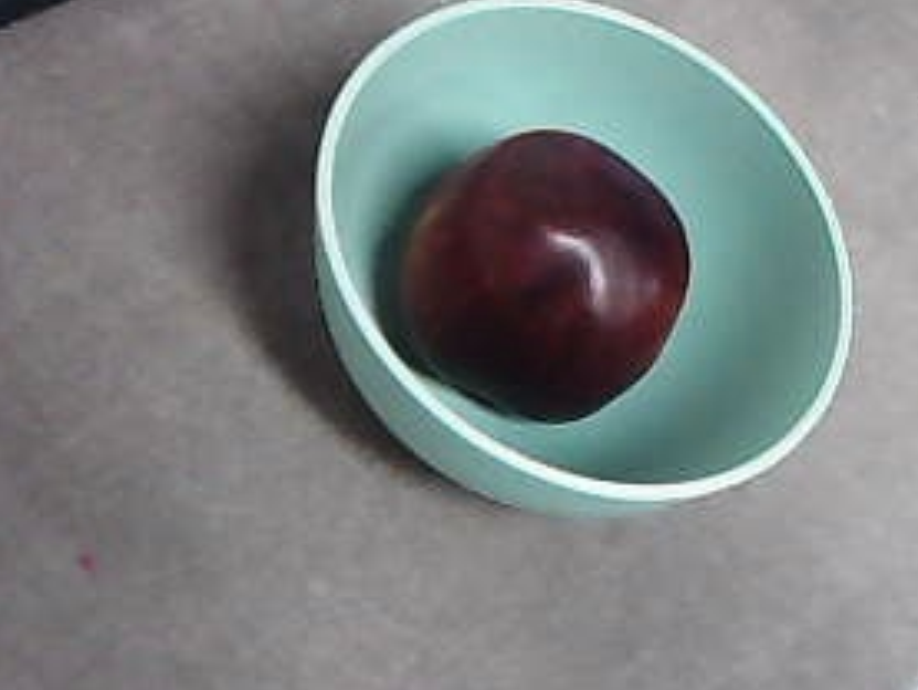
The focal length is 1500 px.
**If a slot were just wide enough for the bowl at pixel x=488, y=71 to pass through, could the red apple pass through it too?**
Yes.

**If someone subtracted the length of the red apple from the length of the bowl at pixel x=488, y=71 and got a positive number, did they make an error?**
No.

